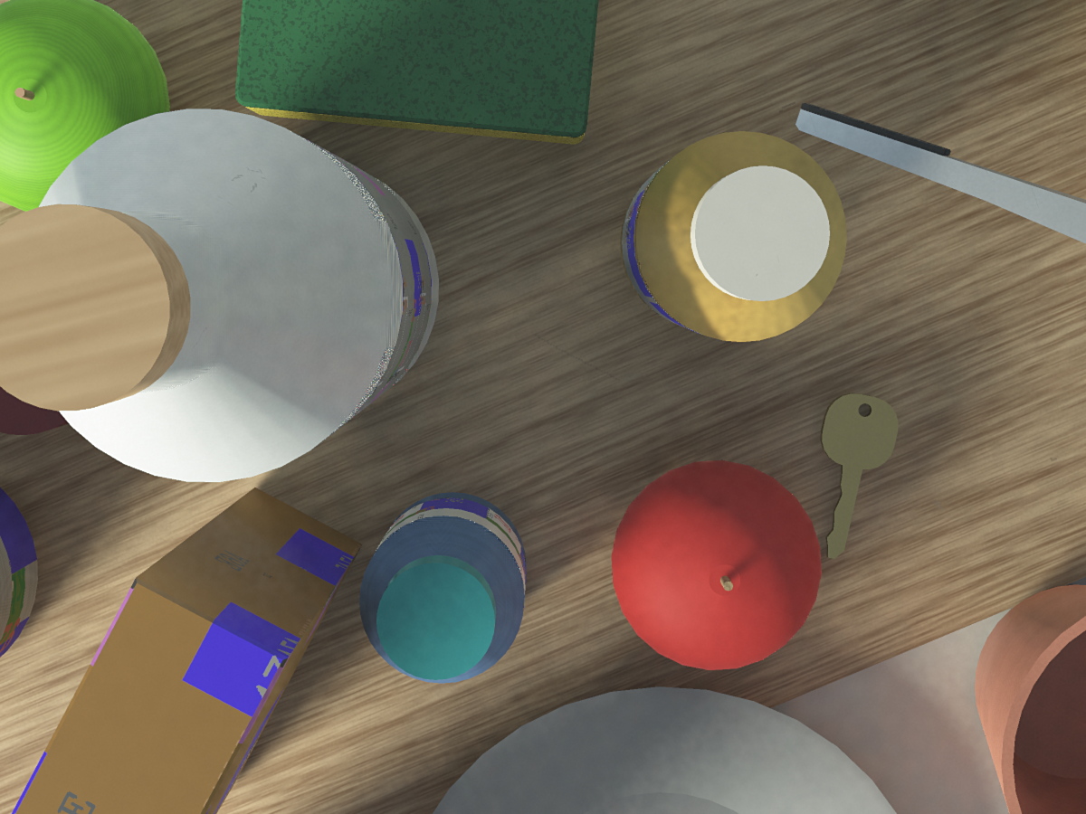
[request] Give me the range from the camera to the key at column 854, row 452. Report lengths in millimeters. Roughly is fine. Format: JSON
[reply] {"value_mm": 583}
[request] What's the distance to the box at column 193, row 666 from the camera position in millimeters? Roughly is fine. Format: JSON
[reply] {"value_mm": 415}
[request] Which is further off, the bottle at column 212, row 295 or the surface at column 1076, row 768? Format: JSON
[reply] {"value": "surface at column 1076, row 768"}
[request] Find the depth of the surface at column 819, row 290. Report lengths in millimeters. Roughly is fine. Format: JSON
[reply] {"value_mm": 472}
